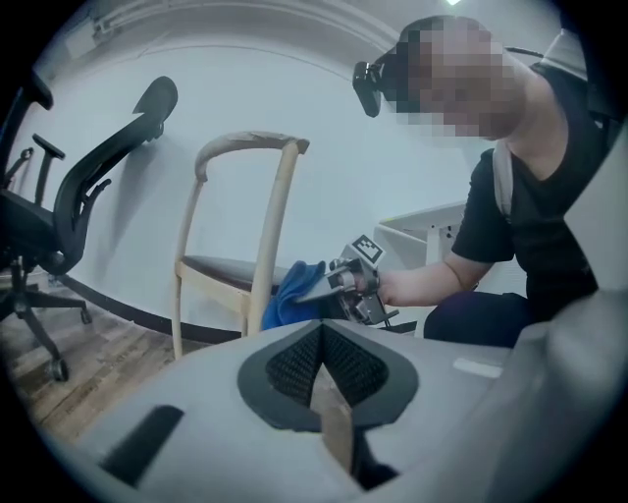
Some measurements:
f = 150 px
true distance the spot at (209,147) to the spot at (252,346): 36.0 cm
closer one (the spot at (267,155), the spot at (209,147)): the spot at (209,147)
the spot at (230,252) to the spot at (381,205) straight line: 93.2 cm
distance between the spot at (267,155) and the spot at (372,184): 67.4 cm
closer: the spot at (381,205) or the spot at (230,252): the spot at (230,252)
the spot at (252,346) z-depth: 7.0 cm
